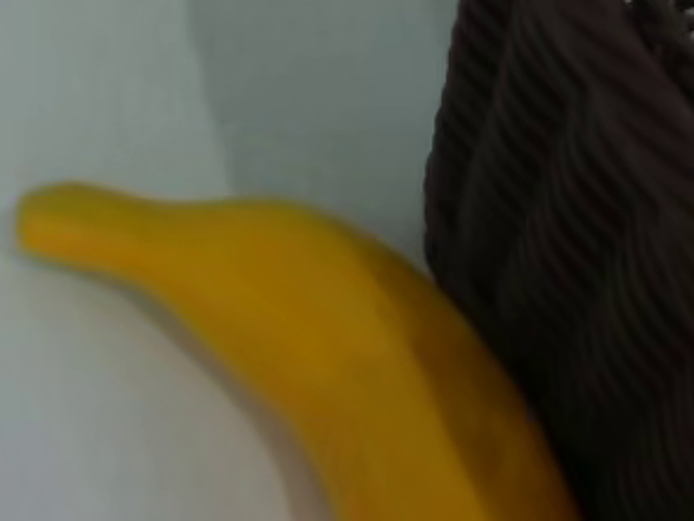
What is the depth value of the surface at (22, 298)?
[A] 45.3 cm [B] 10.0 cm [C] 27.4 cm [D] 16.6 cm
C

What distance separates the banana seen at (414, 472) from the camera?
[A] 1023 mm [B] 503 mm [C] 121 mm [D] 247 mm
D

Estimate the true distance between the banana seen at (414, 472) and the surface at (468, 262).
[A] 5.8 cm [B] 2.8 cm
A

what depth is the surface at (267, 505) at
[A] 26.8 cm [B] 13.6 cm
A

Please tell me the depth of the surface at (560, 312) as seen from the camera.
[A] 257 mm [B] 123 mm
A

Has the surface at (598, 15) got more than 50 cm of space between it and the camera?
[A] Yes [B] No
B

